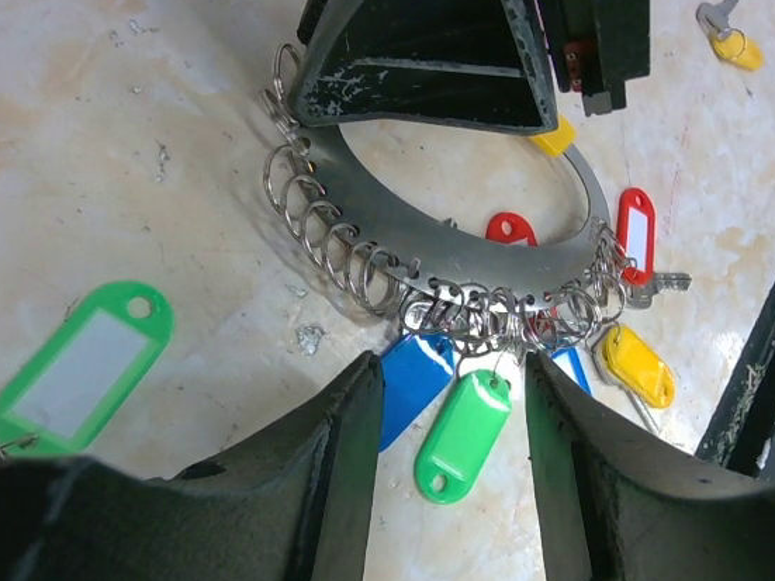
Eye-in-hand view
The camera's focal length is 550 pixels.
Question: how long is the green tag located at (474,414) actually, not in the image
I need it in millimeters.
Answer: ~48 mm

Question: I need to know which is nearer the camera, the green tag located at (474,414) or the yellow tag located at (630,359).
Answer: the green tag

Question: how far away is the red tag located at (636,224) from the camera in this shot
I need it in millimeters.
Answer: ~255 mm

